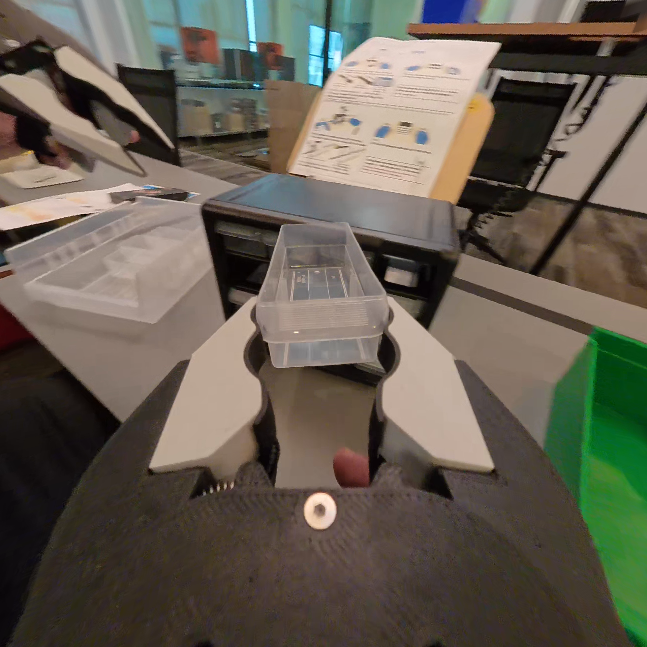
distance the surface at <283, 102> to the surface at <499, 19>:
232 cm
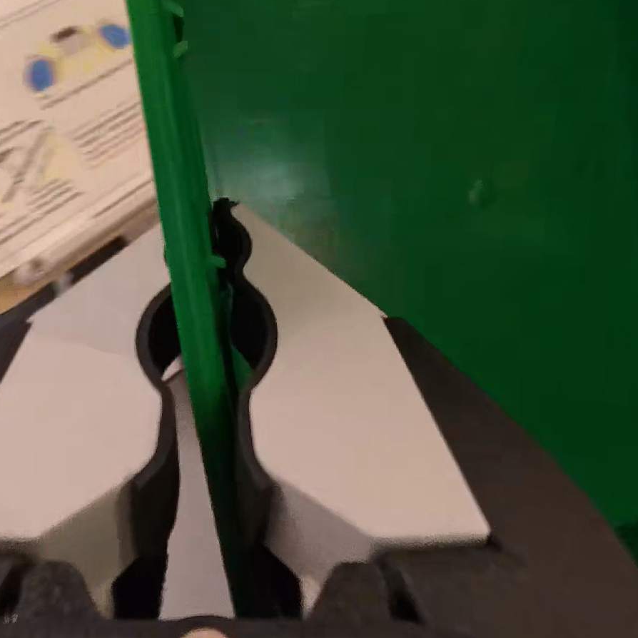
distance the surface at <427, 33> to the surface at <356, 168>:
5 cm
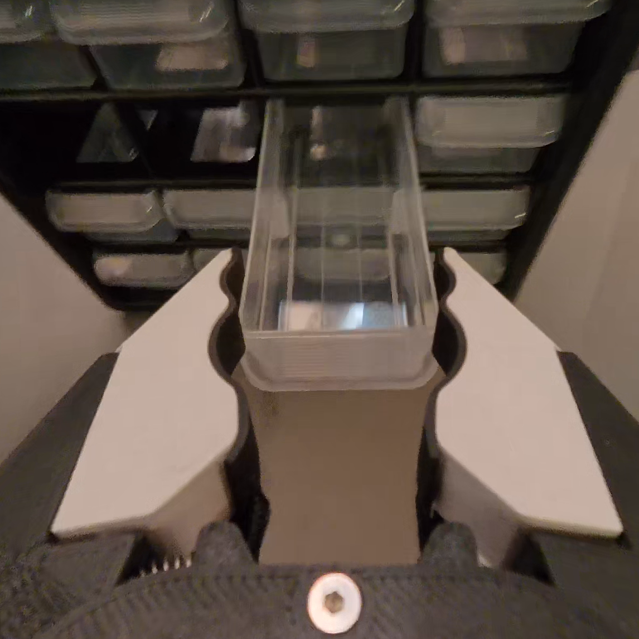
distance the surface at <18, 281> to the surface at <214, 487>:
34 cm
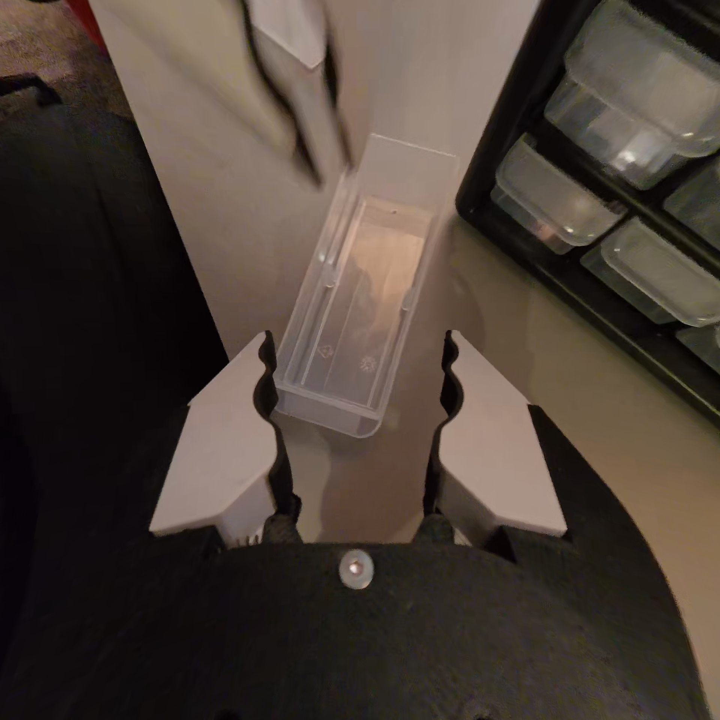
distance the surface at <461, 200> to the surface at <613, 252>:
8 cm
